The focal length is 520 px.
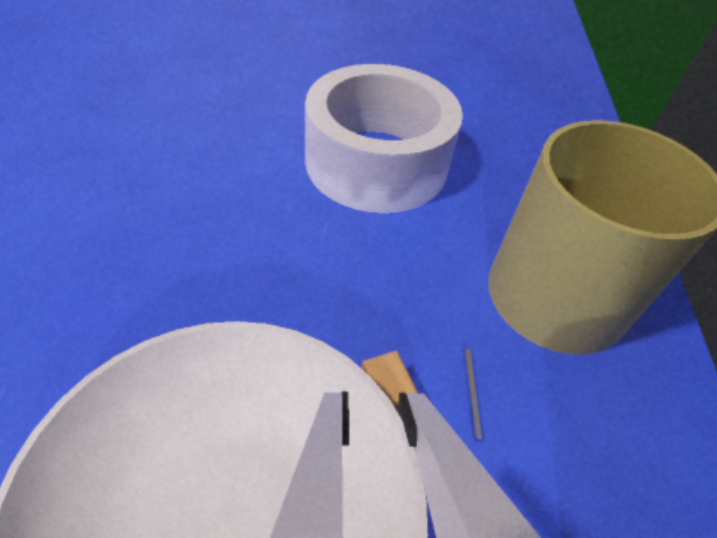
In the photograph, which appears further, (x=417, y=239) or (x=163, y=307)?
(x=417, y=239)

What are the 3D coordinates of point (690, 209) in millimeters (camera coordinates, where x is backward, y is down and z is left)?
(-257, -29, -162)

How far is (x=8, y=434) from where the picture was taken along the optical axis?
0.764 feet

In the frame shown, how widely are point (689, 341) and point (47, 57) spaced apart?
51.7cm

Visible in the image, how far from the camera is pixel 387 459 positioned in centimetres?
21.5

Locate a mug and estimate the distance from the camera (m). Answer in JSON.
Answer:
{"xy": [595, 260], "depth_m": 0.233}

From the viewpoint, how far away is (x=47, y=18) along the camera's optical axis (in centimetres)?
47.3

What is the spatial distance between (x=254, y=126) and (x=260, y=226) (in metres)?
0.106

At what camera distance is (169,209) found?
33.1cm

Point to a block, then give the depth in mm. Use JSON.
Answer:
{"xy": [390, 375], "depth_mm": 243}

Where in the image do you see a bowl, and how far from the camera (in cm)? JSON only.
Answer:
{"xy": [206, 444], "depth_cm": 23.4}

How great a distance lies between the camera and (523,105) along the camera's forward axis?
1.450 ft

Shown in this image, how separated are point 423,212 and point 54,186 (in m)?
0.243

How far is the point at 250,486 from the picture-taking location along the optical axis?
224mm

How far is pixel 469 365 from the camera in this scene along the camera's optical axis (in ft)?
0.889

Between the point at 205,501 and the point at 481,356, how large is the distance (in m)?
0.154

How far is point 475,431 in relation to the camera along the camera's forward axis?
0.248m

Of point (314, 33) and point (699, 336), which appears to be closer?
point (699, 336)

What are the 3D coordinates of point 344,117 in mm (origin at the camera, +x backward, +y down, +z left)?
(-381, -111, 10)
